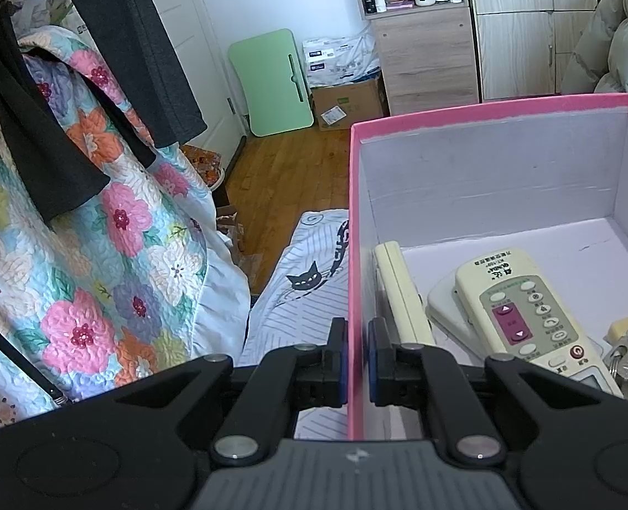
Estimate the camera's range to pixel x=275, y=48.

198.6 centimeters

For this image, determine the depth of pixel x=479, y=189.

26.0 centimeters

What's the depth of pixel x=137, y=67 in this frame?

68.0 centimeters

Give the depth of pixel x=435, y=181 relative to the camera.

25.9 centimeters

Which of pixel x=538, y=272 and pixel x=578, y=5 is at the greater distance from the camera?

Pixel x=578, y=5

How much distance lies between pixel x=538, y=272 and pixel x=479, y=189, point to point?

7.6 centimeters

